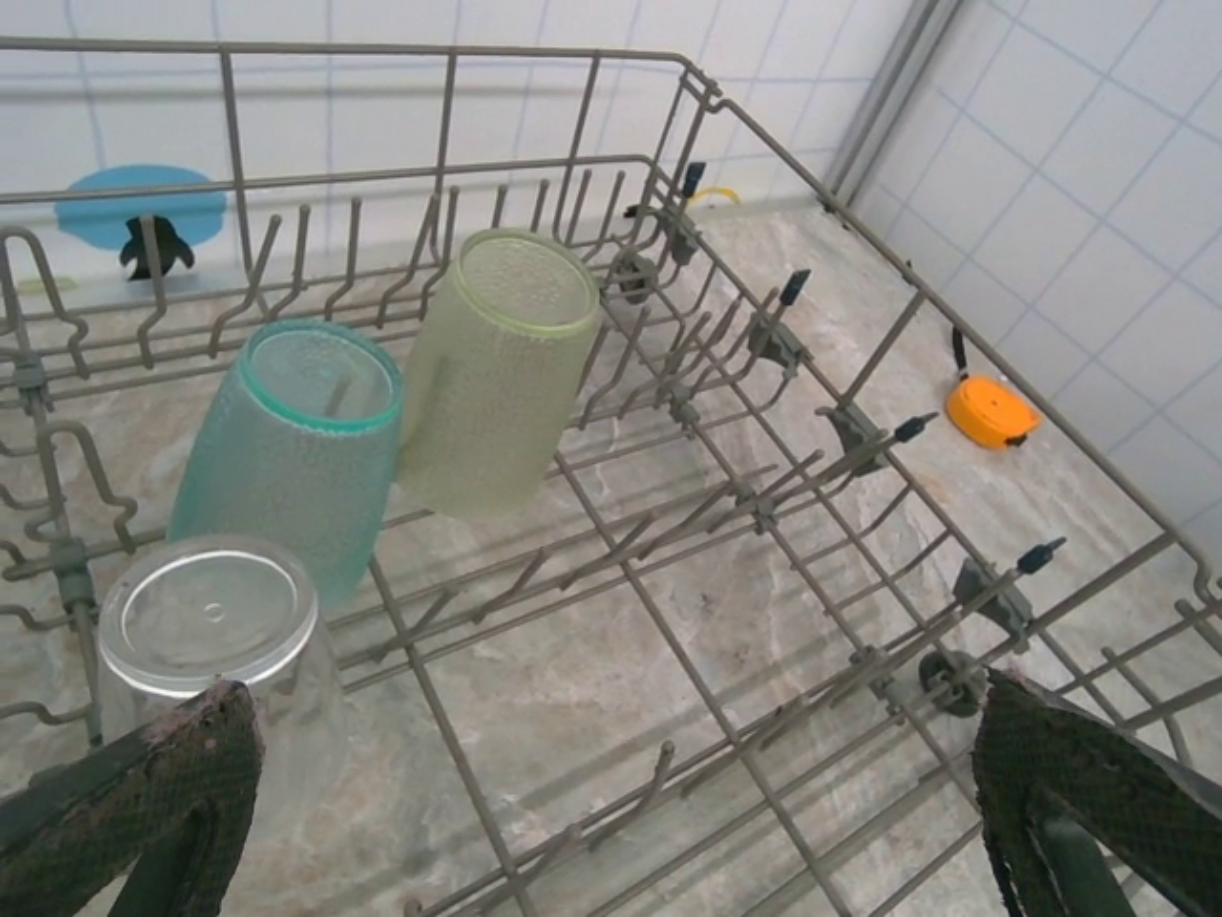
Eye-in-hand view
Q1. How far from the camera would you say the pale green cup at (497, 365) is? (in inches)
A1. 11.0 in

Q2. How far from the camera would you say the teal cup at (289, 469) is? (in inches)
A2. 9.5 in

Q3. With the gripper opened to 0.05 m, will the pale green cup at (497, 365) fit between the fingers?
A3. no

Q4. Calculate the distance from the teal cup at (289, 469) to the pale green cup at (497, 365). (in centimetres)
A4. 8.3 cm

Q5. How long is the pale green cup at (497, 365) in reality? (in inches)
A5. 5.1 in

